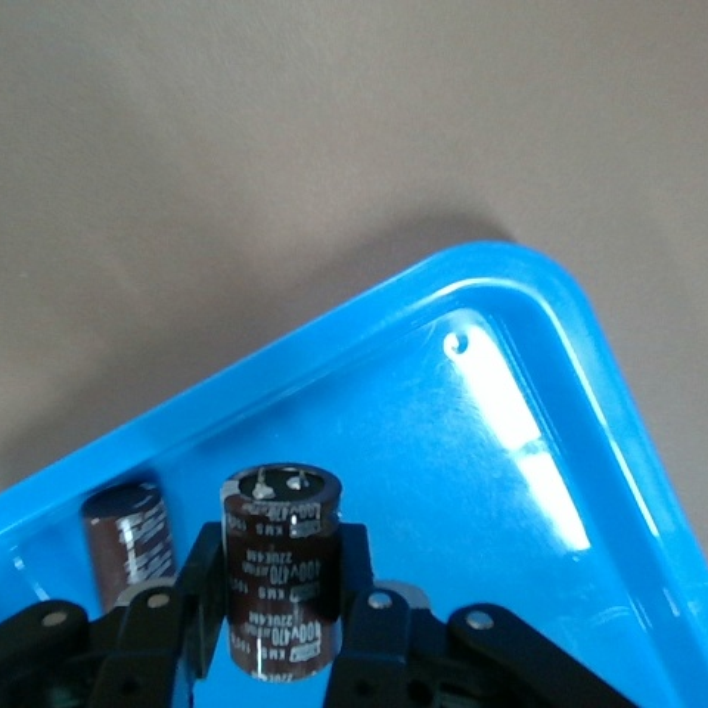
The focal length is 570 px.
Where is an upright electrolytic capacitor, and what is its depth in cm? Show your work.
Position in the image: (280, 567)
Edge pixels: (281, 463), (281, 680)
Apparent span = 680 − 463 = 217 px
Physical span ≈ 5.2 cm
Distance from the camera = focal length × physical span / apparent span = 570 × 5.2 / 217 = 13.7 cm
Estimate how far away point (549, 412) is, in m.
0.203
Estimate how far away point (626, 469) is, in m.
0.181
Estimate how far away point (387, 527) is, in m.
0.220
